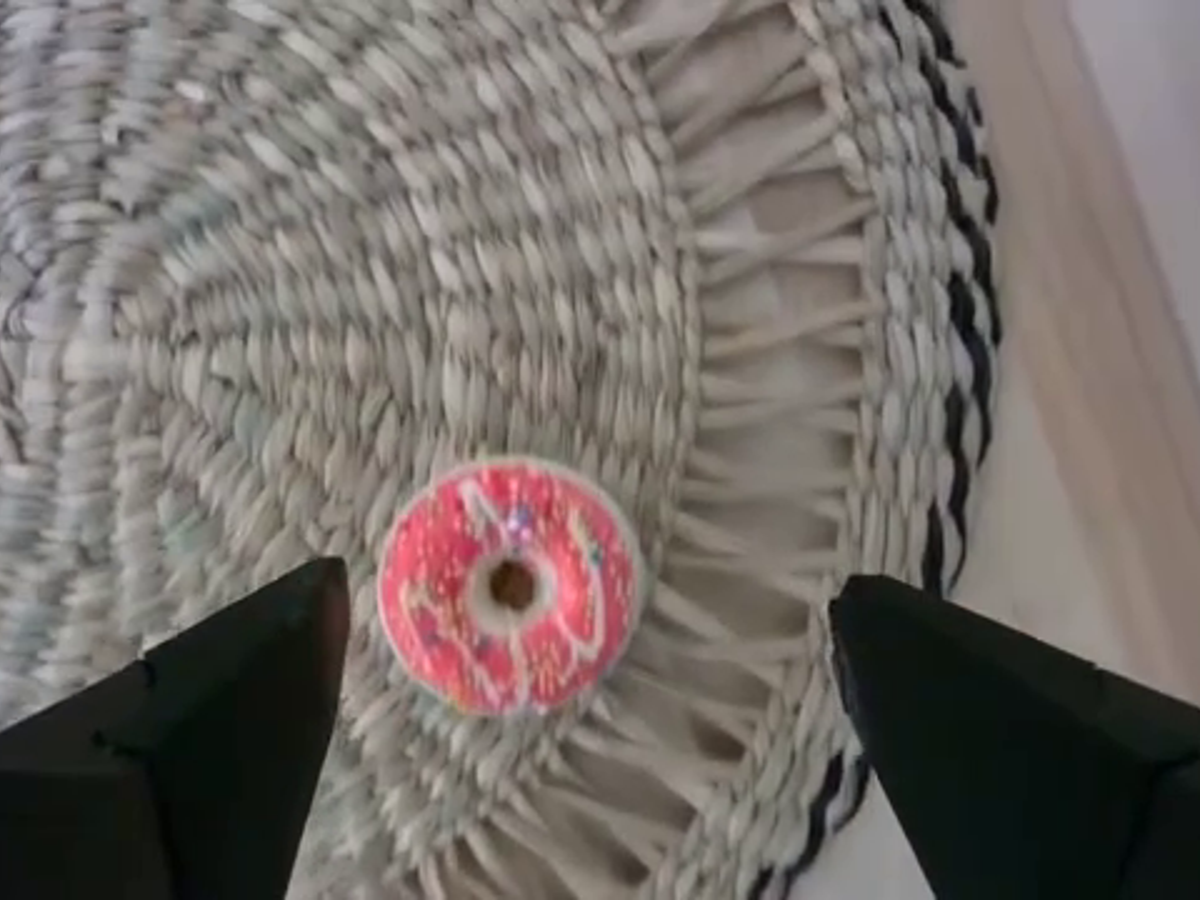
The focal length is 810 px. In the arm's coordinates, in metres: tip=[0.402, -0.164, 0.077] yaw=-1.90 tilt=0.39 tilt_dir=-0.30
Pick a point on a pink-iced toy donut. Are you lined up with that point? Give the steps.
Pink-iced toy donut: pixel (508, 586)
Spot straight below the gripper: (584, 572)
Error right in the picture ≈ -0.014 m
Error up in the picture ≈ -0.003 m
Picture right, in the arm's axes = (cos(yaw), sin(yaw)) = (cos(-1.90), sin(-1.90)) = (-0.323, -0.946)
Picture up, in the arm's axes = (-sin(yaw), cos(yaw)) = (0.946, -0.323)
Move = error right × picture right + error up × picture up = -0.014 × (-0.323, -0.946) + (-0.003) × (0.946, -0.323) = (0.002, 0.014) m
Goal = tip + move = (0.402, -0.164) + (0.002, 0.014) = (0.404, -0.150) m
Distance to move = √(0.002² + 0.014²) = 0.014 m
Lined up (within 0.02 m)? 0.014 < 0.02, so yes
